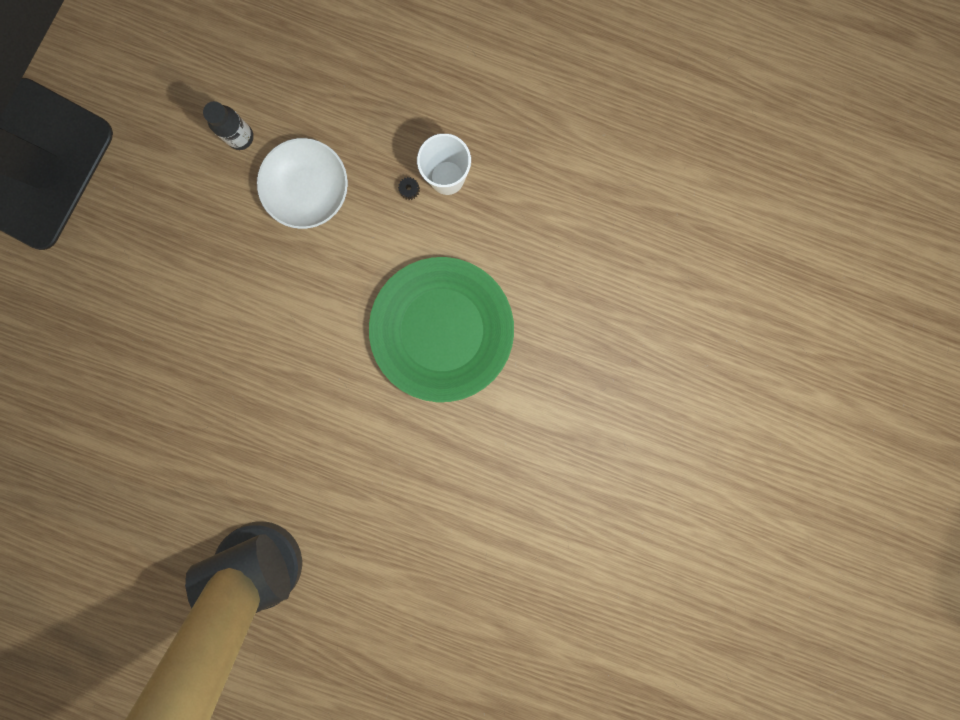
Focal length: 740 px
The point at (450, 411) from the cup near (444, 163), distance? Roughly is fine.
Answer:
37 cm.
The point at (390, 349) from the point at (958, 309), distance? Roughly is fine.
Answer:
85 cm.
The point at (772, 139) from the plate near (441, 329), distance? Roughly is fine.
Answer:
57 cm.
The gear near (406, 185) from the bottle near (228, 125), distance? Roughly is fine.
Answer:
26 cm.
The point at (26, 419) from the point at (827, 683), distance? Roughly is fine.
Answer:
126 cm.
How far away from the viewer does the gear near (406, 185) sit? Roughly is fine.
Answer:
109 cm.
